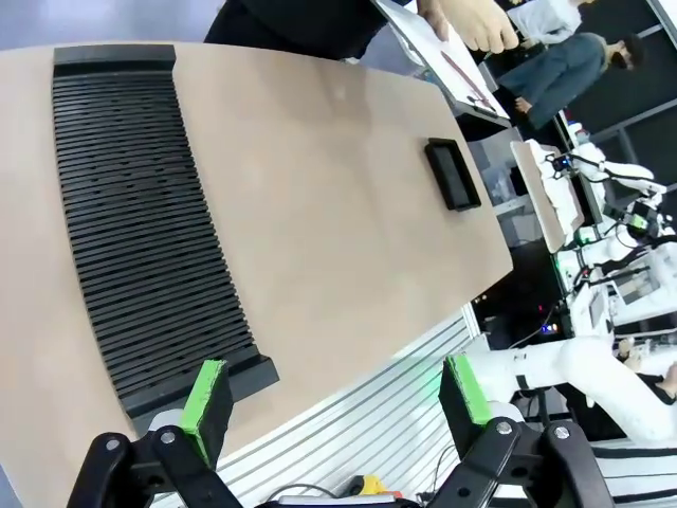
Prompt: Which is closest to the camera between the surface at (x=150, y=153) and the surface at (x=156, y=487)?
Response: Comparing the surface at (x=150, y=153) and the surface at (x=156, y=487), the smaller distance from the camera belongs to the surface at (x=156, y=487).

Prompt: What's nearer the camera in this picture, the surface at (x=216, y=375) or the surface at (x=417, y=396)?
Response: When the surface at (x=216, y=375) and the surface at (x=417, y=396) are compared by distance to the camera, the closer is the surface at (x=216, y=375).

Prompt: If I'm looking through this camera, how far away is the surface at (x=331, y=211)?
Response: From where the picture was taken, the surface at (x=331, y=211) is about 625 mm away.

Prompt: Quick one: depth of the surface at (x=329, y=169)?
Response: Seen from the camera, the surface at (x=329, y=169) lies at a depth of 649 mm.

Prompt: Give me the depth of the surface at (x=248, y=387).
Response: Along the camera's viewing axis, the surface at (x=248, y=387) is 405 mm out.

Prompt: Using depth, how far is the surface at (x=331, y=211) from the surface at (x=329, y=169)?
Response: Between the surface at (x=331, y=211) and the surface at (x=329, y=169), the distance is 79 mm.

